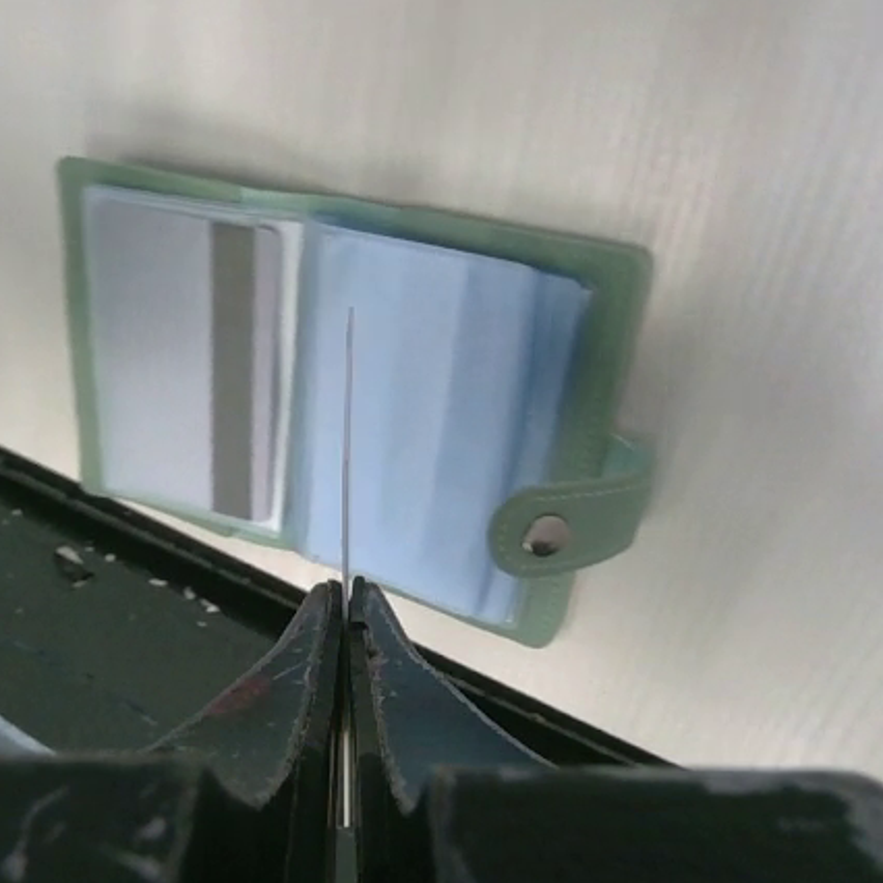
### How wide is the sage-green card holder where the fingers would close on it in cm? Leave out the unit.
9.8

